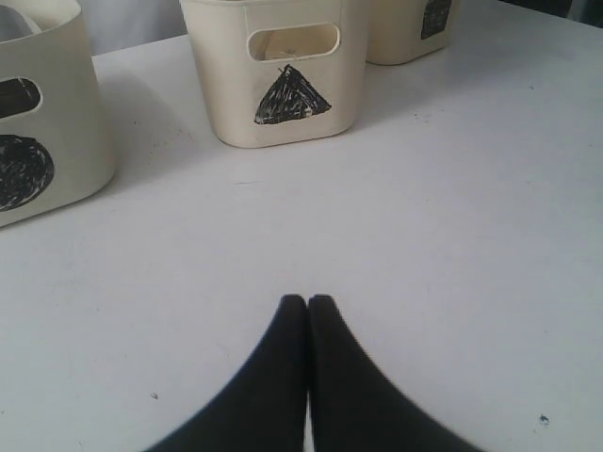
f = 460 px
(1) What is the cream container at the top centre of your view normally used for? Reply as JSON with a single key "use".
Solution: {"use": "holding or storing items"}
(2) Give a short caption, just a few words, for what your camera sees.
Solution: Cream bins on a white surface
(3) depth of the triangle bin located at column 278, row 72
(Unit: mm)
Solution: Approximately 411 mm.
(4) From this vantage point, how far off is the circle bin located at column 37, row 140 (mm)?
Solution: Approximately 348 mm.
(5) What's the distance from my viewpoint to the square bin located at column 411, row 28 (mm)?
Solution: Approximately 589 mm.
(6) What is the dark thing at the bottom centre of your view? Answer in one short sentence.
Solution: It is your own black gripper, with its two pointed fingers close together.
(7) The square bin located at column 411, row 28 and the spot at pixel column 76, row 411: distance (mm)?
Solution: Approximately 541 mm.
